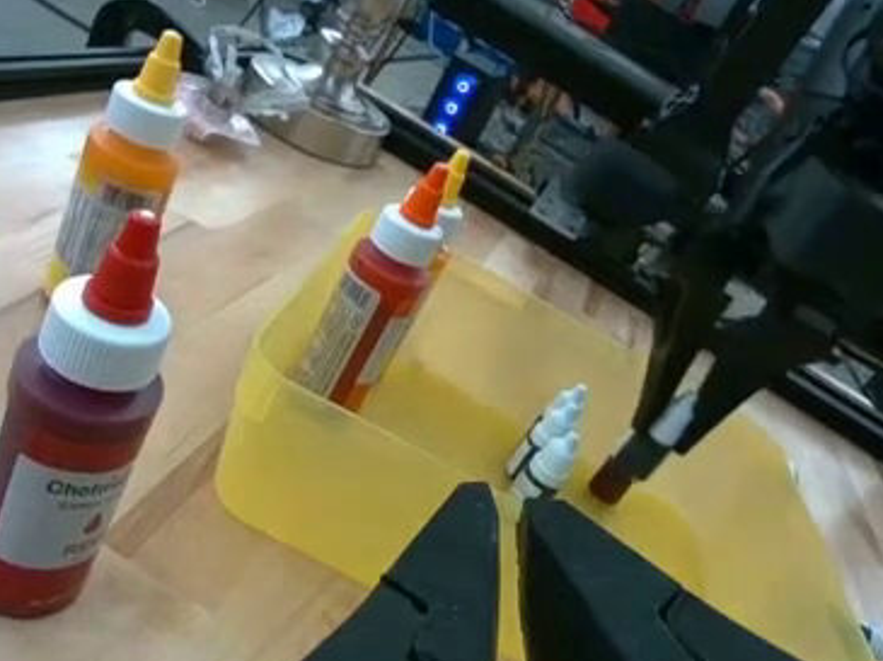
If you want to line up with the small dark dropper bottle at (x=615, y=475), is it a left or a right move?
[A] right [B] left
[A] right
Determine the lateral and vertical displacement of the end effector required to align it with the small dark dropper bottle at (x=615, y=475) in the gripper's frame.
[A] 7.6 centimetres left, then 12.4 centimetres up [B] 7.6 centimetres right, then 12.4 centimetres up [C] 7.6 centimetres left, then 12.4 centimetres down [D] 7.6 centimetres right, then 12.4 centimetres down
[D] 7.6 centimetres right, then 12.4 centimetres down
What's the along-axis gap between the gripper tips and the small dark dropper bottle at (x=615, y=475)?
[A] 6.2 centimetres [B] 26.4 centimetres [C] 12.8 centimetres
[B] 26.4 centimetres
